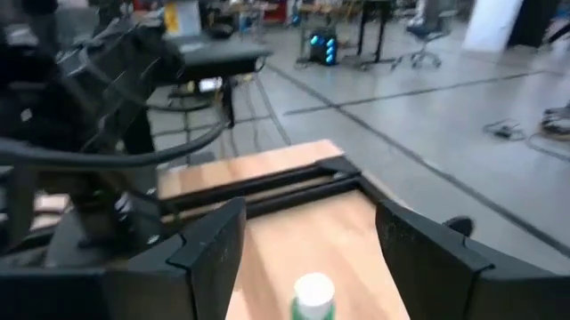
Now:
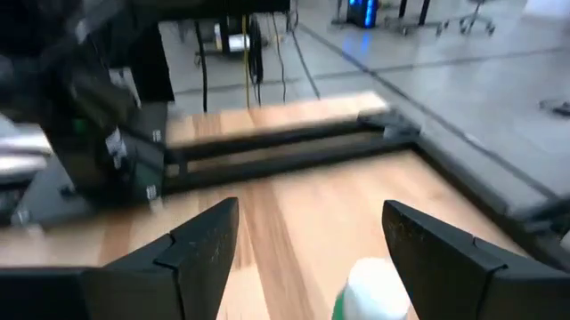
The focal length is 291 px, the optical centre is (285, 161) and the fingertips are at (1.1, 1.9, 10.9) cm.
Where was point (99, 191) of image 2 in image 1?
[109, 242]
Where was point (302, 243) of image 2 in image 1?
[274, 272]
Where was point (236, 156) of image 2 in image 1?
[218, 204]
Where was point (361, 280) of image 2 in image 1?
[306, 291]
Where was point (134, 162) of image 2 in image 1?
[137, 216]
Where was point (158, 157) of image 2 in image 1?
[152, 209]
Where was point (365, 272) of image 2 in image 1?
[309, 285]
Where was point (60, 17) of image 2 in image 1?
[93, 120]
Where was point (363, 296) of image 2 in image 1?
[308, 302]
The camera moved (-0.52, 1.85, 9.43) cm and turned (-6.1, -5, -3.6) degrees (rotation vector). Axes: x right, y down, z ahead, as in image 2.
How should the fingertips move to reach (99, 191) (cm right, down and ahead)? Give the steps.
Same point in image 1: (109, 242)
Lens distortion: small
With the camera's turn undone = (109, 242) rotated by (6.1, 5, 3.6) degrees = (142, 197)
Parallax in x = 142 - 99 = 43 px
Pixels from centre = 142 - 285 = -143 px
Depth = (focal length * move right - pixels from centre * move ahead) / parallax = (291 * (-0.52) - (-143) * 9.43) / 43 = (-151.32 - (-1348.49)) / 43 = 1197.17 / 43 = 27.8 cm
Right of the camera ~ -18.0 cm
Down from the camera ~ 2.9 cm
Offset = (right, down, depth) - fingertips = (-18.0, 2.9, 27.8) - (1.1, 1.9, 10.9) = (-19.1, 1.0, 16.9) cm
Is that point where the fingertips would close? no
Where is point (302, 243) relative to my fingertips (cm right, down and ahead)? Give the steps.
Same point in image 1: (274, 272)
Lens distortion: small
With the camera's turn undone = (274, 272) rotated by (6.1, 5, 3.6) degrees = (294, 238)
Parallax in x = 294 - 302 = -8 px, too small to triangulate
Depth ~ 26.4 cm
Right of the camera = (x - centre x) * depth / focal length = (302 - 285) * 26.4 / 291 = 1.5 cm
Down from the camera = (y - centre y) * depth / focal length = (243 - 161) * 26.4 / 291 = 7.4 cm
Offset = (right, down, depth) - fingertips = (1.5, 7.4, 26.4) - (1.1, 1.9, 10.9) = (0.4, 5.5, 15.5) cm
Is that point where the fingertips would close? no
